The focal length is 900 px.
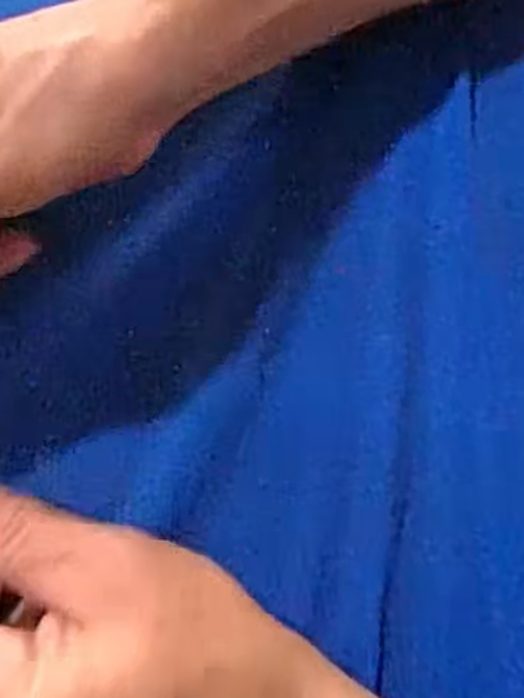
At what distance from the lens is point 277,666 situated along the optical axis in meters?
0.26

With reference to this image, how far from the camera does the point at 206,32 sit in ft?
0.91

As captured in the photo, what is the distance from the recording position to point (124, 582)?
9.79 inches

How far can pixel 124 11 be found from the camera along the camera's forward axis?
0.26 metres

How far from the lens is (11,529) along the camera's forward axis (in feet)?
0.83

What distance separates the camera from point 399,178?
354 mm

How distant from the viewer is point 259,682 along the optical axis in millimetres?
253

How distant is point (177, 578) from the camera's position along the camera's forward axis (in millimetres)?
256

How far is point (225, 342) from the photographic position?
341 mm
